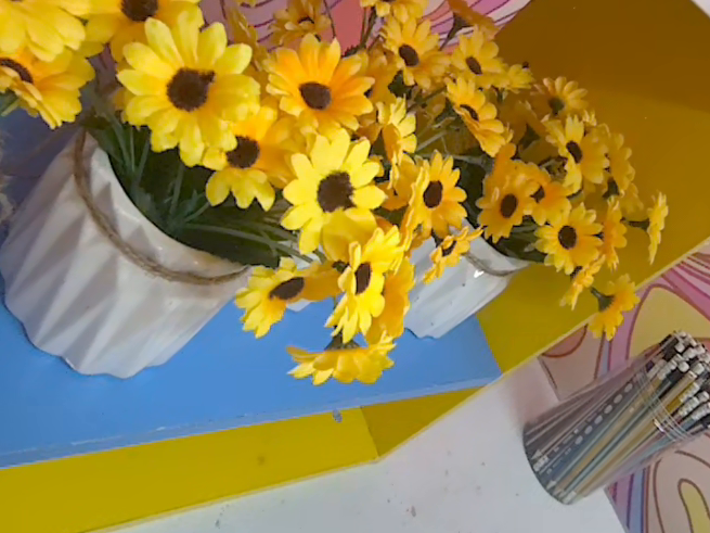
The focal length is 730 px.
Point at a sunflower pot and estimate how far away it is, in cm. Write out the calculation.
Position in the image: (113, 294)
Edge pixels: (21, 206), (185, 343)
Size in the image = √((185 − 21)² + (343 − 206)²) = 214 px
Actual size ≈ 8.2 cm
Depth = focal length × actual size / size in the image = 730 × 8.2 / 214 = 28.0 cm
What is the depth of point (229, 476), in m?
0.476
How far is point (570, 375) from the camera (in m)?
0.910
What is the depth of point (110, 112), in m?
0.256
